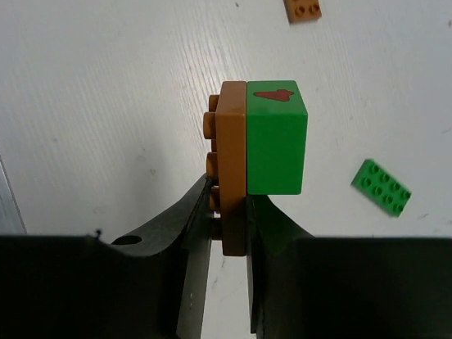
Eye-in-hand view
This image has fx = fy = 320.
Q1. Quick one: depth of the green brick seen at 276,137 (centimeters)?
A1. 10.3 centimeters

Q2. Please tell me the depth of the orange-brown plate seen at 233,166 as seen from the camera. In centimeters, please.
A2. 10.9 centimeters

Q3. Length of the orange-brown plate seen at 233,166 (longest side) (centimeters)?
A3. 6.8 centimeters

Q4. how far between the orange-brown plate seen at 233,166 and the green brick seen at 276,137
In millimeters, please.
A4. 18 millimeters

